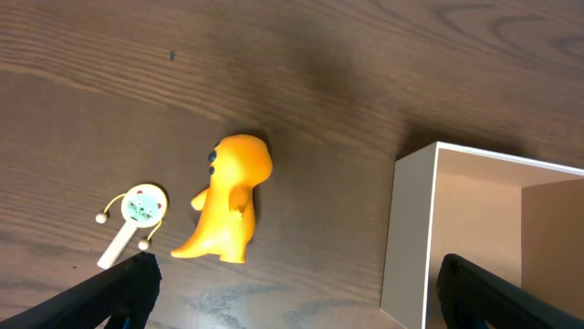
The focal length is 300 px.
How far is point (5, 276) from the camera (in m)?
0.324
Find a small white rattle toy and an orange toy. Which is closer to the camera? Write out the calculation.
Small white rattle toy: at (144, 201), depth ≈ 34.5 cm
Orange toy: at (240, 169), depth ≈ 31.1 cm
Depths: 31.1 < 34.5
Closer: orange toy
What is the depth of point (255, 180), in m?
0.322
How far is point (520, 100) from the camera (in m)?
0.430
